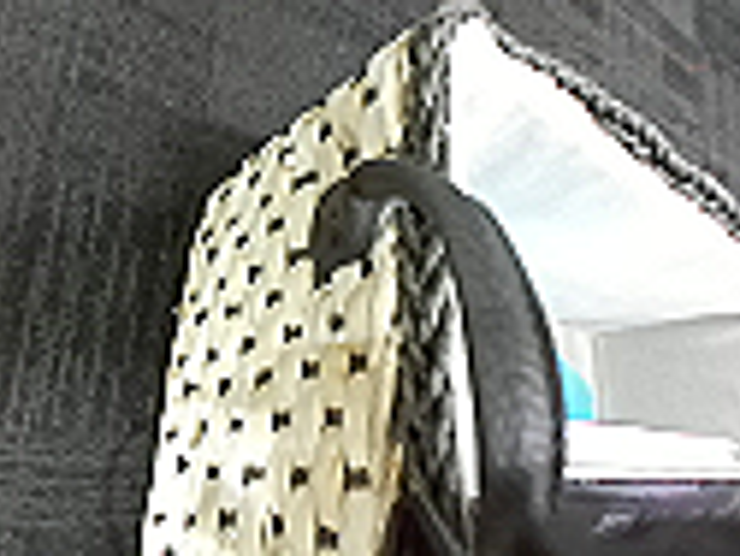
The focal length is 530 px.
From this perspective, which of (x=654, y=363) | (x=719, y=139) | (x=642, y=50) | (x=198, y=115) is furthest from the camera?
(x=719, y=139)

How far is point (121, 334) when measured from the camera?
0.319 m

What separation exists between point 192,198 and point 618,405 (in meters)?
0.374

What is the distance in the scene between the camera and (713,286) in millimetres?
377

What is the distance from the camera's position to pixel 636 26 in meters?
0.788

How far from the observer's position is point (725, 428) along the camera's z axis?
39.6 cm

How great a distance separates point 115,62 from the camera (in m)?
0.338

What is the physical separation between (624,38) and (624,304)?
0.519 m

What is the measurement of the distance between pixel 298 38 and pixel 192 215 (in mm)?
178

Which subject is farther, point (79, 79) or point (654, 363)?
point (654, 363)

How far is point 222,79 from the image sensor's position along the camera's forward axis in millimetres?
382

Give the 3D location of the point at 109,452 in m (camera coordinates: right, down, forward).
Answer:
(-0.156, 0.105, 0.306)

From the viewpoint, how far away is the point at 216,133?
14.71 inches

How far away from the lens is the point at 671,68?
0.839 meters

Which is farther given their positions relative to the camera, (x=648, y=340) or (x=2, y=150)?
(x=648, y=340)

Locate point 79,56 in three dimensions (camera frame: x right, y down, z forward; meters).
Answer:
(-0.181, -0.139, 0.325)

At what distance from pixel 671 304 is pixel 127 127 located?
407 millimetres
